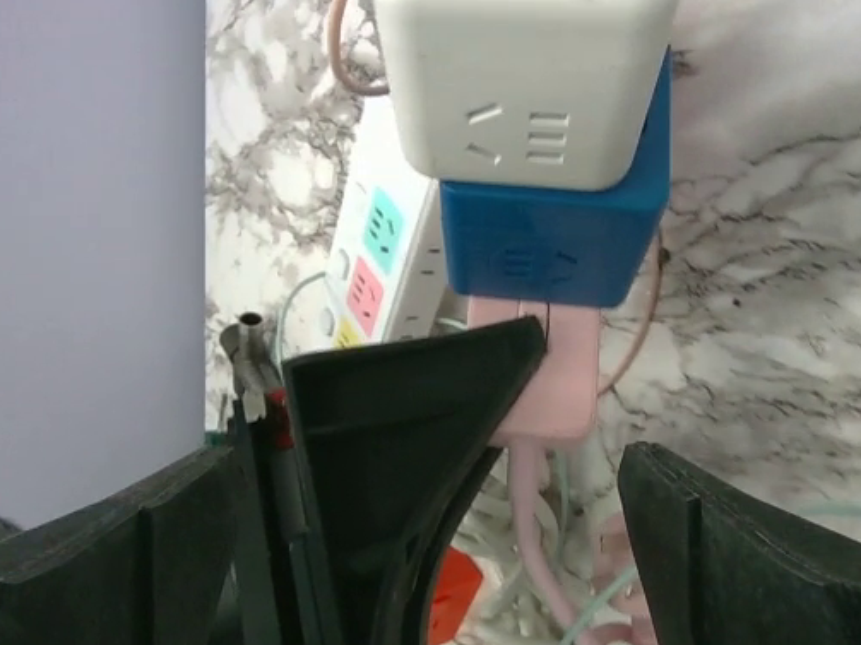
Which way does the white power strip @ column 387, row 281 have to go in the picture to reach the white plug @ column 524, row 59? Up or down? up
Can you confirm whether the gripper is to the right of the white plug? no
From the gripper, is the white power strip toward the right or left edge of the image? left
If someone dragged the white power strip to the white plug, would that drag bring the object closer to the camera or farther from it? closer
